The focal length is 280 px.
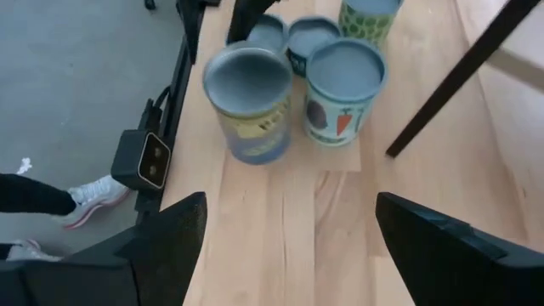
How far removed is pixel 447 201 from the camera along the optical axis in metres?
0.26

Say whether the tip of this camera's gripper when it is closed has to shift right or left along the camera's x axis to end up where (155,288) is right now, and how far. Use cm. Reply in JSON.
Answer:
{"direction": "left", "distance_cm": 3.9}

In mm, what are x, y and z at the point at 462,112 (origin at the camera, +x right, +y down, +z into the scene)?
(210, -46, 297)

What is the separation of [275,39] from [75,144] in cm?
131.4

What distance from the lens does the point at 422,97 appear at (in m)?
0.31

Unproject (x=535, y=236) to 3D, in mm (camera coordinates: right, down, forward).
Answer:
(233, 72, 239)

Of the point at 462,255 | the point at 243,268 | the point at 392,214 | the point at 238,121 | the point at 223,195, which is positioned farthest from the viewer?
the point at 223,195

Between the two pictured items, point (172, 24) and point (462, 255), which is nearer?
point (462, 255)

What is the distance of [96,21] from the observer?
1589 millimetres

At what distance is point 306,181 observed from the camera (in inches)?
10.81

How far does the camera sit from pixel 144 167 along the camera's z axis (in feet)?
0.78

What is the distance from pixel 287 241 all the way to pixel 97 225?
1.11m

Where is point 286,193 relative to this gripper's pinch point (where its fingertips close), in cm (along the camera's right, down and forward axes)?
(0.6, 2.0, 16.2)

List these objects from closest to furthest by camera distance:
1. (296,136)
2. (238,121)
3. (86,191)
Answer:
1. (238,121)
2. (296,136)
3. (86,191)

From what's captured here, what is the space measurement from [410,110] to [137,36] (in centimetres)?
163.0

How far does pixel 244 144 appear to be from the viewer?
240mm

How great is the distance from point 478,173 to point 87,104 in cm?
156.0

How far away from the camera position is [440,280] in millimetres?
74

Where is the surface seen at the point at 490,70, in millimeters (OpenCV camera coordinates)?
(257, -99, 318)

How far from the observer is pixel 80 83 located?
139.8 centimetres

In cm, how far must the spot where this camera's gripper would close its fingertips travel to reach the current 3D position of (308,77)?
14.2

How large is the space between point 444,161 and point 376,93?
4.77 inches

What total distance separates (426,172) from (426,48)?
166 mm

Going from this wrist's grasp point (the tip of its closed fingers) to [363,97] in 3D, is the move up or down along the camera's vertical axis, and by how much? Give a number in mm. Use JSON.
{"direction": "up", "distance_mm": 63}

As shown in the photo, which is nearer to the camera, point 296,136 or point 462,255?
point 462,255

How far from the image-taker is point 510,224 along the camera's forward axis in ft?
0.80

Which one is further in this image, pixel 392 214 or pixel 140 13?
pixel 140 13
